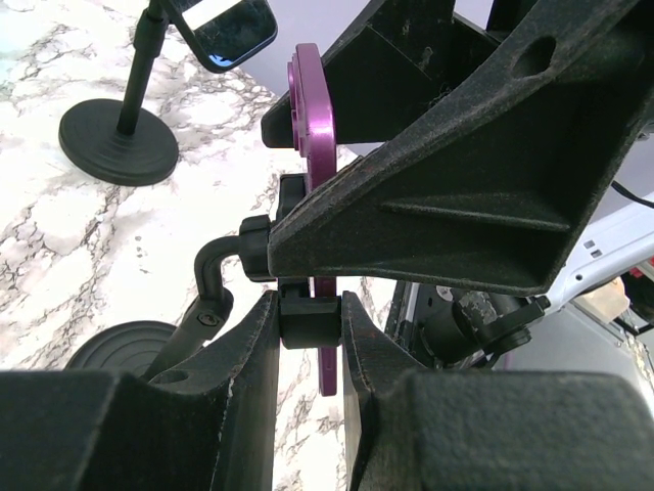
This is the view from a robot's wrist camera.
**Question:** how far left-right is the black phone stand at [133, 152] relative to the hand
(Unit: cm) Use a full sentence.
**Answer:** Taken left-right from the claw, the black phone stand at [133, 152] is located 19.3 centimeters to the left.

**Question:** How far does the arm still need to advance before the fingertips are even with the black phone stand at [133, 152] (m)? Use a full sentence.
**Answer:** Along where the gripper points, the separation between its tips and the black phone stand at [133, 152] is 0.254 meters.

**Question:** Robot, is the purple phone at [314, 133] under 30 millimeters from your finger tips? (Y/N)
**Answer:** N

